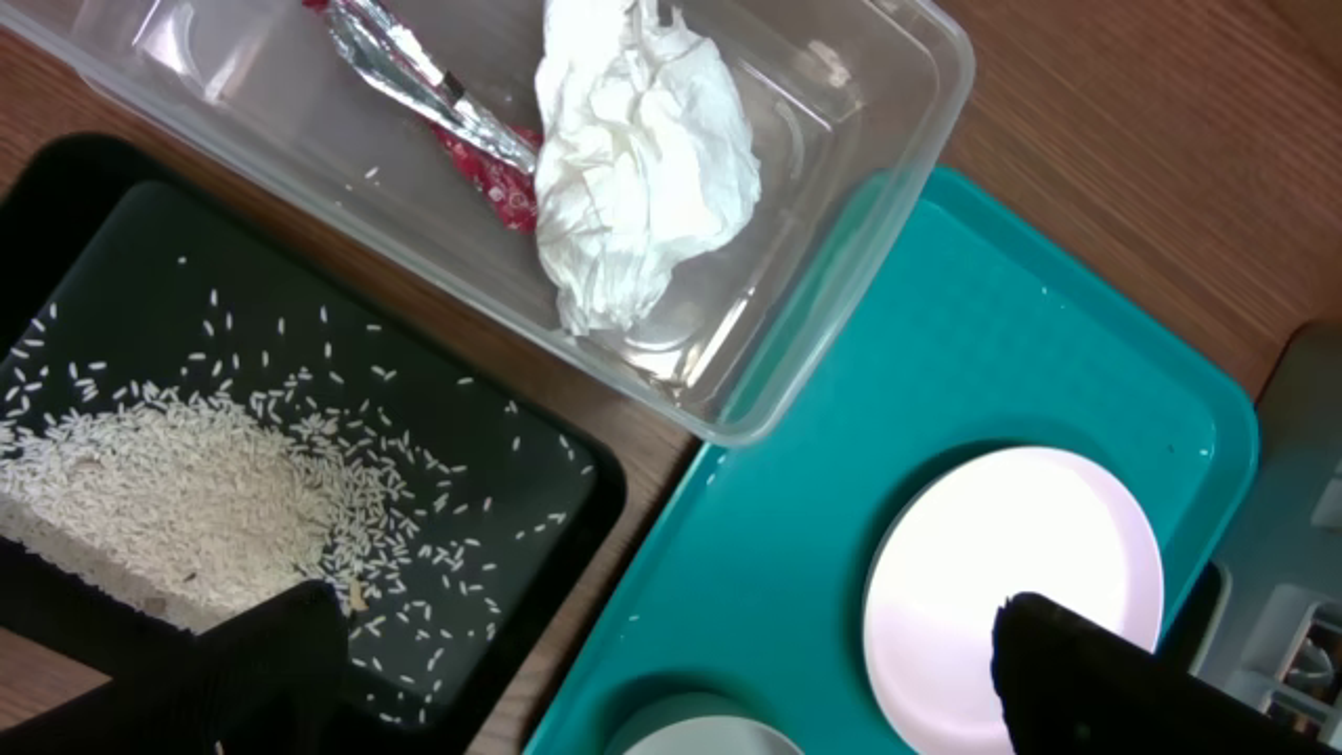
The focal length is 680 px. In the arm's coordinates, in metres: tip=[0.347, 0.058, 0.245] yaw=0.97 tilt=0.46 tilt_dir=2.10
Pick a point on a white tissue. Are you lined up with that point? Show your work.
White tissue: pixel (651, 166)
Where the gripper would land: (568, 423)
Offset right in the picture ≈ 0.033 m
Offset up in the picture ≈ 0.117 m
Picture right, in the arm's axes = (cos(yaw), sin(yaw)) = (cos(0.97), sin(0.97)) = (0.565, 0.825)
Picture up, in the arm's axes = (-sin(yaw), cos(yaw)) = (-0.825, 0.565)
Move = offset right · picture right + offset up · picture up = 0.033 · (0.565, 0.825) + 0.117 · (-0.825, 0.565) = (-0.078, 0.093) m
Goal = tip + move = (0.347, 0.058) + (-0.078, 0.093) = (0.269, 0.151) m
Length of the move = √((-0.078)² + 0.093²) = 0.121 m
Lined up (within 0.02 m)? 0.121 ≥ 0.02, so no
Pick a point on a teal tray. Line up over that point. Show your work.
Teal tray: pixel (994, 355)
Where the gripper would land: (568, 423)
Offset right in the picture ≈ 0.238 m
Offset up in the picture ≈ 0.036 m
Picture right, in the arm's axes = (cos(yaw), sin(yaw)) = (cos(0.97), sin(0.97)) = (0.565, 0.825)
Picture up, in the arm's axes = (-sin(yaw), cos(yaw)) = (-0.825, 0.565)
Move = offset right · picture right + offset up · picture up = 0.238 · (0.565, 0.825) + 0.036 · (-0.825, 0.565) = (0.105, 0.217) m
Goal = tip + move = (0.347, 0.058) + (0.105, 0.217) = (0.452, 0.275) m
Length of the move = √(0.105² + 0.217²) = 0.241 m
Lined up already (within 0.02 m)? 0.241 ≥ 0.02, so no
